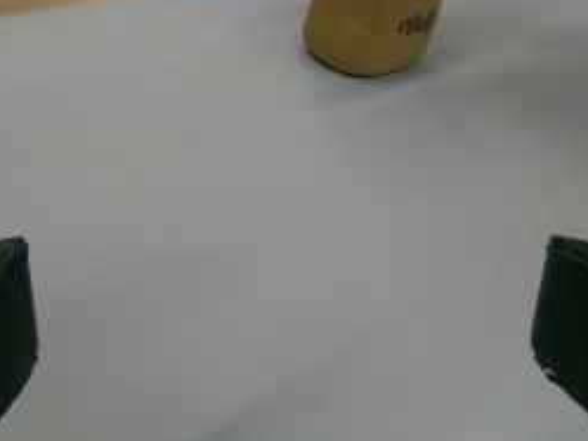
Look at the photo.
### What's the range from the camera to the cup at [374, 12]?
(1) 55cm
(2) 30cm
(3) 183cm
(4) 101cm
(2)

### Calculate the distance from the spot at [43, 71] to the cup at [374, 12].
(1) 19cm
(2) 34cm
(1)

### What distance separates the spot at [260, 260] from the spot at [350, 211]?
(1) 13cm
(2) 5cm
(3) 8cm
(2)

